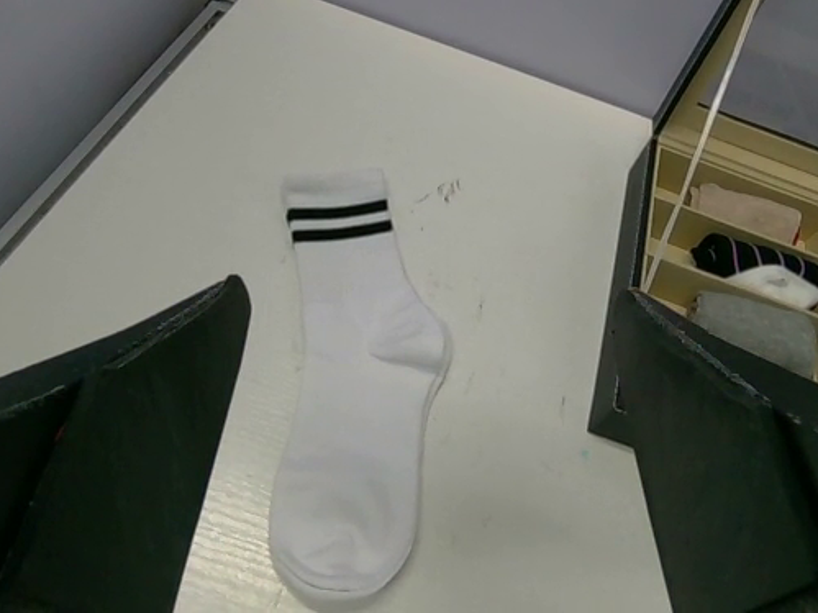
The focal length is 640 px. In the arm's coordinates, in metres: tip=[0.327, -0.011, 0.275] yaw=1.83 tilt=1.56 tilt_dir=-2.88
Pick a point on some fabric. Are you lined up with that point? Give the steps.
Fabric: at (779, 335)
Where the gripper would land, going straight down: (334, 540)
Gap right in the image ~ 0.276 m
Gap up in the image ~ 0.135 m
Image right, in the arm's axes = (cos(yaw), sin(yaw)) = (cos(1.83), sin(1.83)) = (-0.256, 0.967)
Image up, in the arm's axes = (-sin(yaw), cos(yaw)) = (-0.967, -0.256)
Move = gap right * image right + gap up * image up = 0.276 * (-0.256, 0.967) + 0.135 * (-0.967, -0.256) = (-0.201, 0.232) m
Target = tip + move = (0.327, -0.011) + (-0.201, 0.232) = (0.126, 0.221) m
Distance to move = sqrt((-0.201)**2 + 0.232**2) = 0.307 m
Lined up (within 0.02 m)? 0.307 >= 0.02, so no
